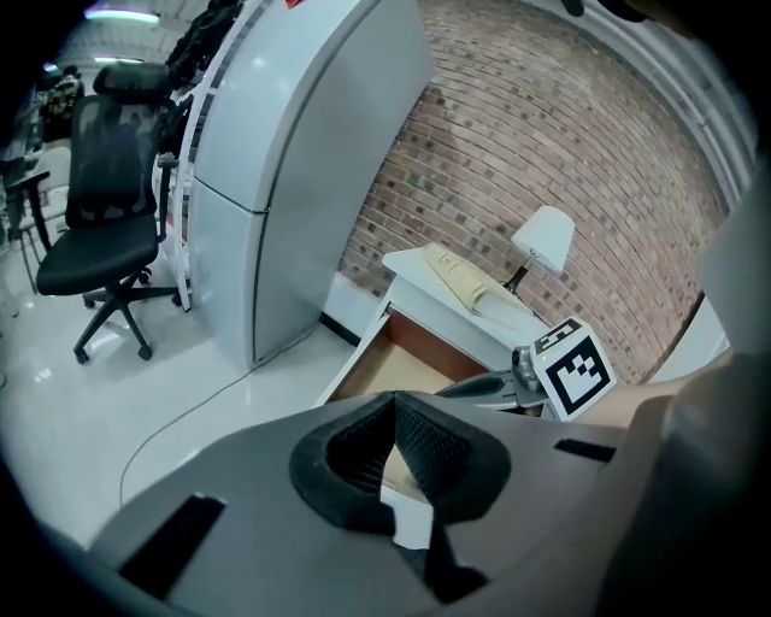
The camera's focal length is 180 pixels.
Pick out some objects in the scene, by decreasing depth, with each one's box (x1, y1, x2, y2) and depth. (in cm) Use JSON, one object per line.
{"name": "white table lamp", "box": [505, 206, 575, 293], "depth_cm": 46.3}
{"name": "white nightstand", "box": [317, 248, 549, 405], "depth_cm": 41.7}

